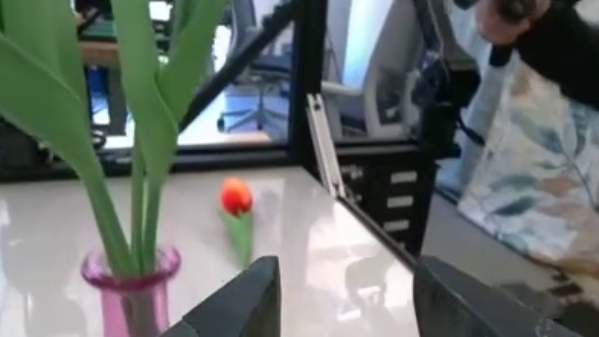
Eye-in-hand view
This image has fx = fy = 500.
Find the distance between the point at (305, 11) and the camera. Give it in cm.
67 cm
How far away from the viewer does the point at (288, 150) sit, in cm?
74 cm
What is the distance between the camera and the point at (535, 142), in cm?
252 cm
